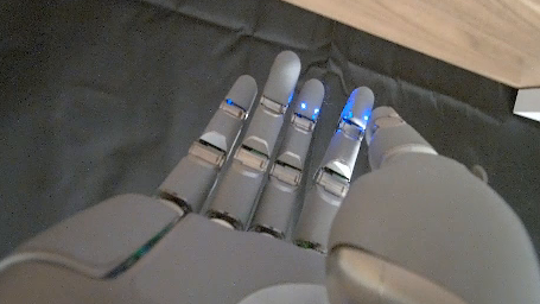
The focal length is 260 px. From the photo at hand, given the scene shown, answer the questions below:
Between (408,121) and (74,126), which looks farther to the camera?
(408,121)

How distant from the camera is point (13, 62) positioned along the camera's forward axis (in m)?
0.273

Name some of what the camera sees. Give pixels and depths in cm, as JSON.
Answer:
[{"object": "dark curtain", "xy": [57, 89], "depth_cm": 28.3}]

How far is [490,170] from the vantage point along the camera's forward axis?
469mm

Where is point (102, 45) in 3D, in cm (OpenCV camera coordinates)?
(-16.9, -9.9, 28.7)

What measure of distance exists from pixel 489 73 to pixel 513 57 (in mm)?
75

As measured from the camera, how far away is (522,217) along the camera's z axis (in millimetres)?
512

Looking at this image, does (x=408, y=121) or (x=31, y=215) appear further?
(x=408, y=121)

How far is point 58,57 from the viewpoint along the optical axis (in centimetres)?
28.0

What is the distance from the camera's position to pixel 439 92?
0.415 metres

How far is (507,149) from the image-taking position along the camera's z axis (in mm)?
478

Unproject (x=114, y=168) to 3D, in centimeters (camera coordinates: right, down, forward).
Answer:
(-16.9, 1.7, 30.2)

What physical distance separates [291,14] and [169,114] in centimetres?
18.4

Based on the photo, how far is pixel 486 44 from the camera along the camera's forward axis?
0.340 metres

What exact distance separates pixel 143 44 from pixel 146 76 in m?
0.030

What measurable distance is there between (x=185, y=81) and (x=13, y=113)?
162 mm

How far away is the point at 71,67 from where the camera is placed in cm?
28.3
